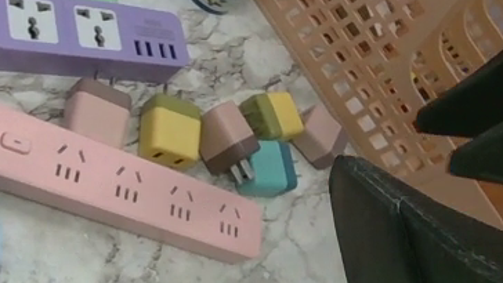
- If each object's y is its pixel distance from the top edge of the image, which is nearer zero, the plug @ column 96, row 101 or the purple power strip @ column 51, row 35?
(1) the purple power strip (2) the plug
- 1
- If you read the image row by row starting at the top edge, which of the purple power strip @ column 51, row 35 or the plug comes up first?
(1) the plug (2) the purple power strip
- 2
